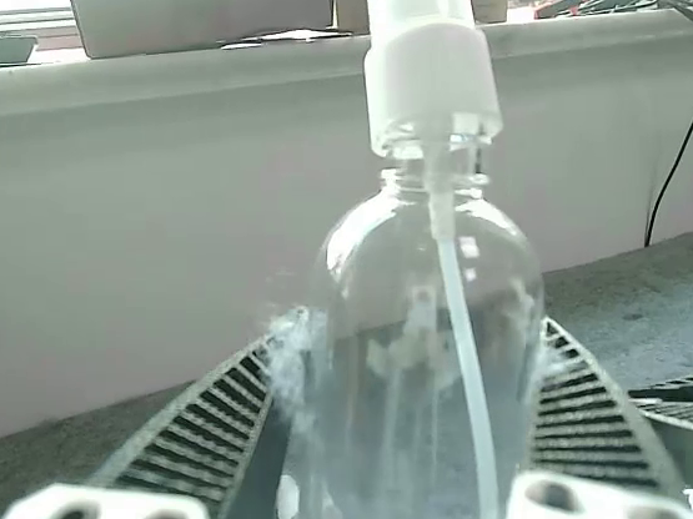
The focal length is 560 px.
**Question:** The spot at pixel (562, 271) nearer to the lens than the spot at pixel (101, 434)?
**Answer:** nope

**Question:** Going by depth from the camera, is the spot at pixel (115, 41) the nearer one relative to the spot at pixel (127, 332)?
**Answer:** yep

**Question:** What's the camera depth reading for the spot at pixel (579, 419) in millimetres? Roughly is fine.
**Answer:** 97 mm

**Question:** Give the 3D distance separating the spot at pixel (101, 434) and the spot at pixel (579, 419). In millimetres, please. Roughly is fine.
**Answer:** 413 mm

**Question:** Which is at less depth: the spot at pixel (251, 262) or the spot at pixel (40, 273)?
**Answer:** the spot at pixel (40, 273)

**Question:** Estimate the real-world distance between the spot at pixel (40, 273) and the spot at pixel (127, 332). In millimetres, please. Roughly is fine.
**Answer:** 81 mm

